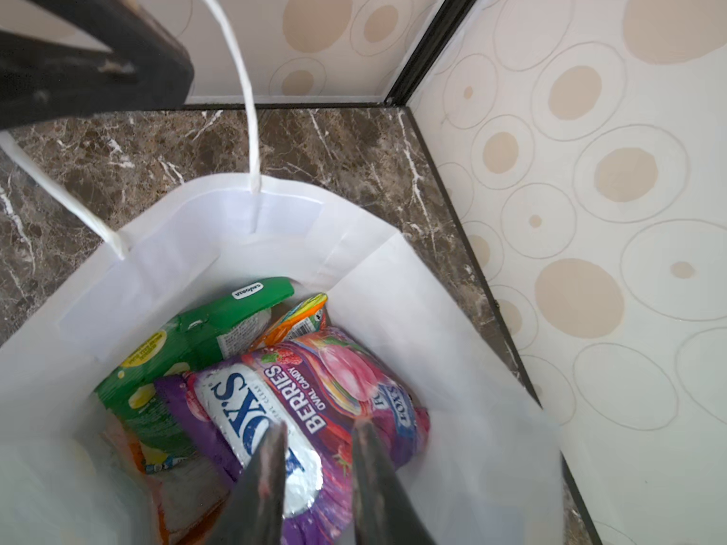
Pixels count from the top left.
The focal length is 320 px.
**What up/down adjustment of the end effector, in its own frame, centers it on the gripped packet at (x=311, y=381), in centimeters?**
8 down

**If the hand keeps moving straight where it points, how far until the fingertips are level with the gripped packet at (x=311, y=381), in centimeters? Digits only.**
9

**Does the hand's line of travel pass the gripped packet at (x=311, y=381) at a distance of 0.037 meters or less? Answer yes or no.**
no

